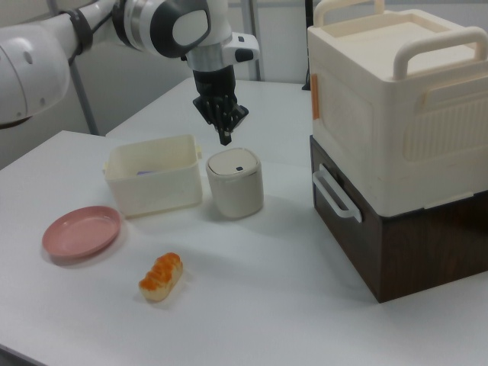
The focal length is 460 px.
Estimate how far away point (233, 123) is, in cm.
88.0
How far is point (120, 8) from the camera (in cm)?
71.3
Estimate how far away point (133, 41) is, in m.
0.72
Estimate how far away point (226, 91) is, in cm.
84.2
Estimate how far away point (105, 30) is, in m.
0.74
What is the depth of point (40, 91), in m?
0.56
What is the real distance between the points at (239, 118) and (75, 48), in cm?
30.7
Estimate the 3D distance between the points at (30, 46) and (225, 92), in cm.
36.9
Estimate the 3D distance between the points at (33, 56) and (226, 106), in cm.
38.8
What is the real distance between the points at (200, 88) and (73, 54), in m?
0.23
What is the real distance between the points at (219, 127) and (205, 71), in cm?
13.6
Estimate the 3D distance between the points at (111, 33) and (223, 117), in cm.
26.0
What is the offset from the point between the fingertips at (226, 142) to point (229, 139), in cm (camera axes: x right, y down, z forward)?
0.5, -0.6, -1.9
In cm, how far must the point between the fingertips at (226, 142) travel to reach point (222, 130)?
4.2
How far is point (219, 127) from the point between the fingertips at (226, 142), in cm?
4.4
